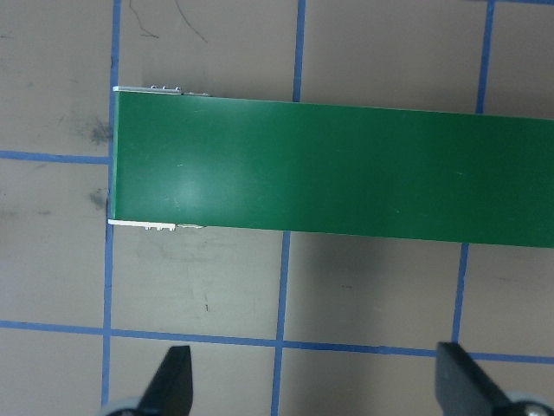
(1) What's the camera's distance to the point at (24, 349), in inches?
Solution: 22.2
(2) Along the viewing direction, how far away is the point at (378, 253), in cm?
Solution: 54.2
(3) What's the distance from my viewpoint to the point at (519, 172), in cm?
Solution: 46.2
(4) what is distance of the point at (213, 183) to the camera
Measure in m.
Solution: 0.469
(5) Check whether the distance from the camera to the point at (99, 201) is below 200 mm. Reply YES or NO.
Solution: NO.
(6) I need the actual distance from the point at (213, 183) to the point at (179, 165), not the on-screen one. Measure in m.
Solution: 0.044
